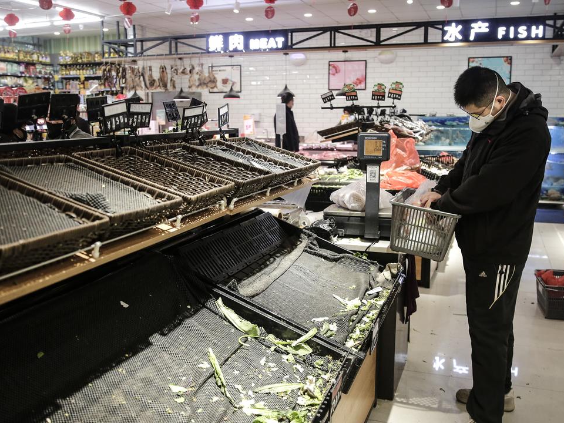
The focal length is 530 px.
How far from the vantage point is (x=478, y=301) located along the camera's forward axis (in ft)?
9.42

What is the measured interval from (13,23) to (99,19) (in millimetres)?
2994

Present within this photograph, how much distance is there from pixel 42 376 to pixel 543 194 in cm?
974

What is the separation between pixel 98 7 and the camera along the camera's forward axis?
9936 mm

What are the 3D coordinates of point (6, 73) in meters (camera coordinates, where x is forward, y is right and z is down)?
(13.78, -7.35, -3.67)

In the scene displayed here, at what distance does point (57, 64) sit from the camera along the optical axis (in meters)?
14.7

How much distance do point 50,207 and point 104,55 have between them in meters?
11.2

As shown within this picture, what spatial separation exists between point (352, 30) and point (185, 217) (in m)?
11.1

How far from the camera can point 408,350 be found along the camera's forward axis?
4205mm

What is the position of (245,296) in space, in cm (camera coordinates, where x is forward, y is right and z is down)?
(230, -16, 37)

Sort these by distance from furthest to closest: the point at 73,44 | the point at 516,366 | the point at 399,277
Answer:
the point at 73,44 → the point at 516,366 → the point at 399,277

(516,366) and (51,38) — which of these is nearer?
(516,366)

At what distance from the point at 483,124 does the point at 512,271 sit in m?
0.77

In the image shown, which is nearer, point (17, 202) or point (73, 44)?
point (17, 202)

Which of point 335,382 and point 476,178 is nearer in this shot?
point 335,382

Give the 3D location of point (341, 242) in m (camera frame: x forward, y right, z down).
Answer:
(3.57, 0.40, 0.21)

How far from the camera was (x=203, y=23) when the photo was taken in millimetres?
11552

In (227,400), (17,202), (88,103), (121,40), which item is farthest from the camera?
(121,40)

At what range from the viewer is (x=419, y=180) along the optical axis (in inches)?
222

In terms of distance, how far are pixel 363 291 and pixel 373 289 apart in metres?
0.09

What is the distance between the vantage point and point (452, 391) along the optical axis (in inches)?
141

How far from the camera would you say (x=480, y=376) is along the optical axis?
2.93 m

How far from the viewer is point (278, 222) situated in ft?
11.0
